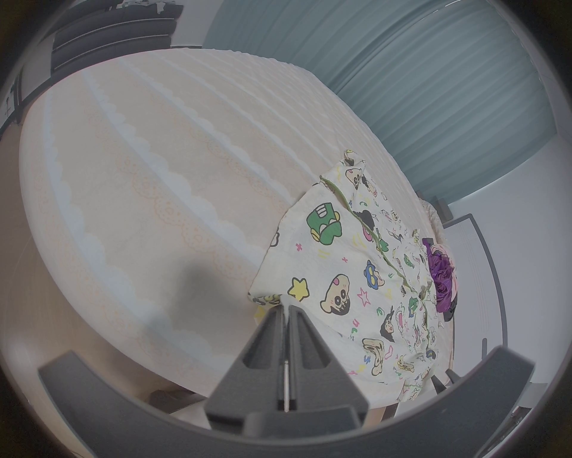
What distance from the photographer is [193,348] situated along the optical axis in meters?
0.07

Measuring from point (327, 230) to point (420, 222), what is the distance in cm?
91.0

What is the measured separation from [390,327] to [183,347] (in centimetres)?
26.4

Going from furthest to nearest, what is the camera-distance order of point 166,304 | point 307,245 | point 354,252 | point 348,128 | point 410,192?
1. point 410,192
2. point 348,128
3. point 354,252
4. point 307,245
5. point 166,304

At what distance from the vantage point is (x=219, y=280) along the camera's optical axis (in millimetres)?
99

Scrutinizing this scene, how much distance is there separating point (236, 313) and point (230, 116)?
230 mm

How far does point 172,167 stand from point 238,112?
0.479 feet

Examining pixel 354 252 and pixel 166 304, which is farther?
pixel 354 252

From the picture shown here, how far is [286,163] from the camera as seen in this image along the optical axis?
196 millimetres

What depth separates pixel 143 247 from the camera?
0.08 meters

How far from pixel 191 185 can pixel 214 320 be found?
10.4 cm

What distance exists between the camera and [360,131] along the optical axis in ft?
2.16

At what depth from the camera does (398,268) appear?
25.8 cm

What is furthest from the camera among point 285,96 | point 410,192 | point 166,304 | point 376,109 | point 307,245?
point 376,109

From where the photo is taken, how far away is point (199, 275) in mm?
93

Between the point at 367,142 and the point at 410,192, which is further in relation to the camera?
the point at 410,192

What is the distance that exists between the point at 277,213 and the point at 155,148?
13.2 centimetres

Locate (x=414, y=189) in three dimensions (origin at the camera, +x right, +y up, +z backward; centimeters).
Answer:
(144.2, 43.9, -139.3)

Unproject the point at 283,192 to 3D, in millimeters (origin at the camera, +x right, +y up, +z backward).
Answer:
(-2, 41, -170)

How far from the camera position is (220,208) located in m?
0.12

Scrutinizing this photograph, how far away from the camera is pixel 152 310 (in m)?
0.07

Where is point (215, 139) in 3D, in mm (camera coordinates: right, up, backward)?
(-76, 98, -147)

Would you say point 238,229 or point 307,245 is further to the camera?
point 307,245
